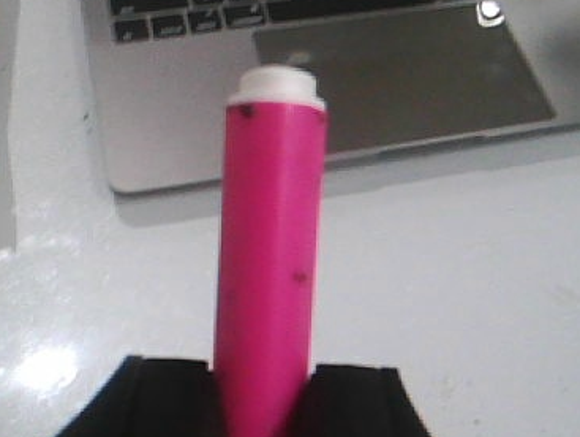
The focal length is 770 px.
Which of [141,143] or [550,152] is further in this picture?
[550,152]

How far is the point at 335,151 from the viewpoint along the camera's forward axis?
1.202 feet

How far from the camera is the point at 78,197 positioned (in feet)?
1.153

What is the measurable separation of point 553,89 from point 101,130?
22.6cm

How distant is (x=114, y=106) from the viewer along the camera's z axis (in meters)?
0.370

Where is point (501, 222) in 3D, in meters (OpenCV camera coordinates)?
(0.098, 0.002, 0.364)

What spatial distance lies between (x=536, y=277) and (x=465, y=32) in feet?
0.474

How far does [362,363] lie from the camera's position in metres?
0.318

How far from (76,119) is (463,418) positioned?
22.5 centimetres

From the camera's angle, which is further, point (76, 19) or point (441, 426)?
point (76, 19)

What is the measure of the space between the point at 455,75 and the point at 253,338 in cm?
31.9

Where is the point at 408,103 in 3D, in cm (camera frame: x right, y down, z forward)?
(5.8, -5.6, 38.8)

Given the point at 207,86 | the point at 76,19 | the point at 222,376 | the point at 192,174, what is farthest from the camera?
the point at 76,19

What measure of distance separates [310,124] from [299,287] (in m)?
0.023

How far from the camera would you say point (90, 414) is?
9.6cm

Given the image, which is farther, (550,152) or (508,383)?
(550,152)

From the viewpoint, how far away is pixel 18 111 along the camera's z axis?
0.377 m

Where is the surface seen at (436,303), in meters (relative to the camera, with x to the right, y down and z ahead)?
(0.063, 0.037, 0.337)

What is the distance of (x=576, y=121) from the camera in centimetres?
39.1

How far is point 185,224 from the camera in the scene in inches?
13.71

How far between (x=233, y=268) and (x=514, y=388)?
0.237m

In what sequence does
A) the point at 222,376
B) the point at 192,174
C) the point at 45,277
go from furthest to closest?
the point at 192,174, the point at 45,277, the point at 222,376

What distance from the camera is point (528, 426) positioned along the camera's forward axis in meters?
0.309
